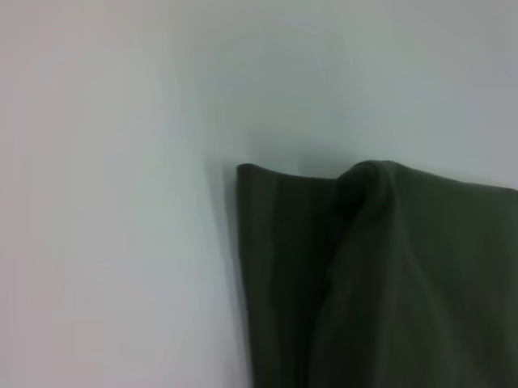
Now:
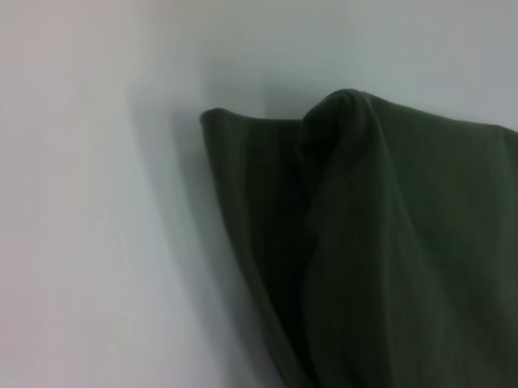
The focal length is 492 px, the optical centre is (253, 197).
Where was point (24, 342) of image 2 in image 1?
[108, 365]
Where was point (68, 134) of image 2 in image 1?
[145, 196]
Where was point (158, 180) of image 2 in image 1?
[213, 234]
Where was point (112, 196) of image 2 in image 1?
[177, 247]
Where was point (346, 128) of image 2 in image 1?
[371, 193]
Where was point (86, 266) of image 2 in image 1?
[156, 304]
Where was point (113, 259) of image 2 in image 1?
[177, 299]
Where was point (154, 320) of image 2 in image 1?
[209, 352]
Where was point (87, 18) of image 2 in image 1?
[161, 103]
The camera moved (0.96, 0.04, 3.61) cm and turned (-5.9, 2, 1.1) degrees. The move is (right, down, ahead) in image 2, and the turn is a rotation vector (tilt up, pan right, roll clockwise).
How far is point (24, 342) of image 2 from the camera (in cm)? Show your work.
Same point in image 1: (108, 365)
Lens distortion: small
With the camera's turn undone = (108, 365) rotated by (5.9, -2, -1.1) degrees = (96, 314)
Parallax in x = 96 - 24 = 72 px
Pixels from centre = 96 - 253 = -157 px
Depth = (focal length * move right - pixels from centre * move ahead) / parallax = (492 * 0.96 - (-157) * 3.61) / 72 = (472.32 - (-566.77)) / 72 = 1039.09 / 72 = 14.4 cm
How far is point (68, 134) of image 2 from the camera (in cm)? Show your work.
Same point in image 1: (145, 196)
Lens distortion: small
With the camera's turn undone = (145, 196) rotated by (5.9, -2, -1.1) degrees = (126, 147)
Parallax in x = 126 - 68 = 58 px
Pixels from centre = 126 - 253 = -127 px
Depth = (focal length * move right - pixels from centre * move ahead) / parallax = (492 * 0.96 - (-127) * 3.61) / 58 = (472.32 - (-458.47)) / 58 = 930.79 / 58 = 16.0 cm
